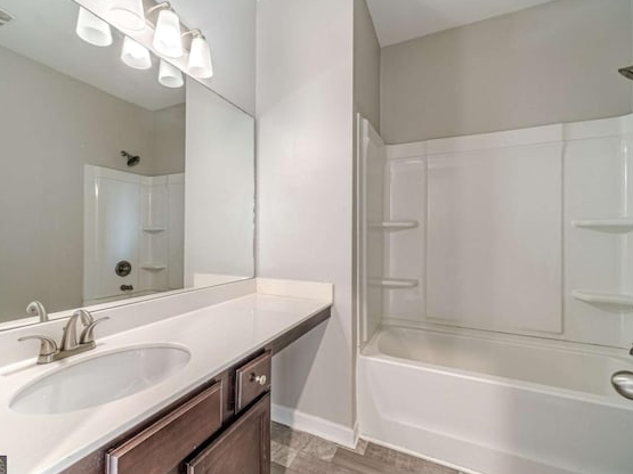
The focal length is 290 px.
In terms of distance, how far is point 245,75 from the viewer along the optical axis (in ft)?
5.67

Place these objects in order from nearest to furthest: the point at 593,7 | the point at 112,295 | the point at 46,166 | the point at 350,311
1. the point at 46,166
2. the point at 112,295
3. the point at 350,311
4. the point at 593,7

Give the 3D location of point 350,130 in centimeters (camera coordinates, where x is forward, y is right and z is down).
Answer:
(155, 18, -57)

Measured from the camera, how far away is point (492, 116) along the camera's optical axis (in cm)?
208

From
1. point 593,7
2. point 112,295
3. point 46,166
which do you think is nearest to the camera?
point 46,166

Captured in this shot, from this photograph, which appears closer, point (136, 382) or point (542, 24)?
point (136, 382)

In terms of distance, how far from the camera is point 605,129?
1785mm

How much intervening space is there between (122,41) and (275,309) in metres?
1.29

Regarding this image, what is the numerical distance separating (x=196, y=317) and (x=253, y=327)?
0.33 meters

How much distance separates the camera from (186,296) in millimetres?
1309

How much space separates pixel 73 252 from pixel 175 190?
49cm

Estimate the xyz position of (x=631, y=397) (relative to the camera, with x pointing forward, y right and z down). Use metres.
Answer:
(0.53, 0.54, 0.27)

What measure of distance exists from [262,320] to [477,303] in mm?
1586

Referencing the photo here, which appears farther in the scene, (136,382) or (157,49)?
(157,49)

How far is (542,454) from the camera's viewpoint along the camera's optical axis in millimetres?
1343

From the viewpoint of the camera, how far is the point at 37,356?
0.79 m

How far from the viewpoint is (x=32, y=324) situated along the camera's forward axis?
2.62 ft

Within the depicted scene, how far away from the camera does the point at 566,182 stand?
6.14 feet

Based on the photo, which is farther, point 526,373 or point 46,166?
point 526,373

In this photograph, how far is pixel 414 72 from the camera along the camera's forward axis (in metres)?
2.25

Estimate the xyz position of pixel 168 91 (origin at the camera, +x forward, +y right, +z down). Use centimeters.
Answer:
(129, -69, -67)

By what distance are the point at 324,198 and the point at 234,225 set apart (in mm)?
565

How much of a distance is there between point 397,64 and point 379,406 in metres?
2.40
